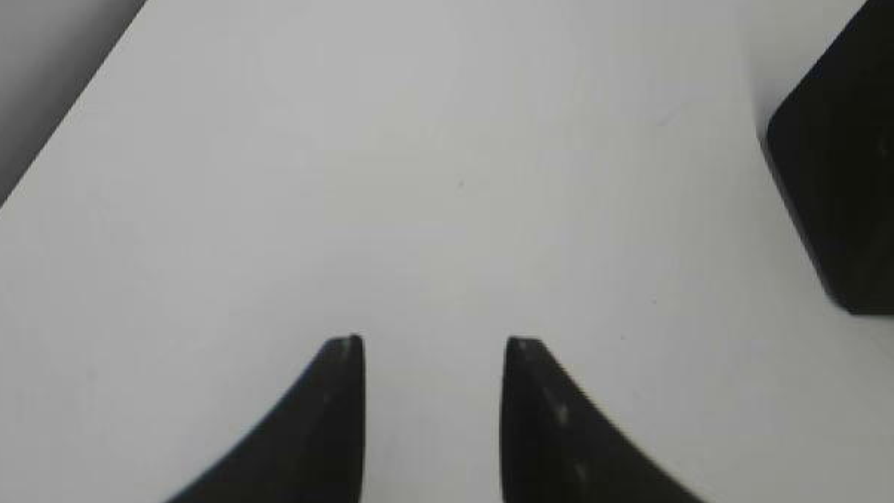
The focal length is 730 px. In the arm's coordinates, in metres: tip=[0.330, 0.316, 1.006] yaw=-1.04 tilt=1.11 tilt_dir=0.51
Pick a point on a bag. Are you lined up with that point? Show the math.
Bag: pixel (842, 169)
Where the gripper would land if lowered straight down: below the image
Offset right in the image ≈ 0.239 m
Offset up in the image ≈ 0.231 m
Image right, in the arm's axes = (cos(yaw), sin(yaw)) = (cos(-1.04), sin(-1.04)) = (0.506, -0.862)
Image up, in the arm's axes = (-sin(yaw), cos(yaw)) = (0.862, 0.506)
Move = offset right × image right + offset up × image up = 0.239 × (0.506, -0.862) + 0.231 × (0.862, 0.506) = (0.320, -0.089) m
New position = tip + move = (0.330, 0.316) + (0.320, -0.089) = (0.650, 0.227) m
Distance to move = √(0.320² + (-0.089)²) = 0.332 m
Lined up (within 0.02 m)? 0.332 ≥ 0.02, so no
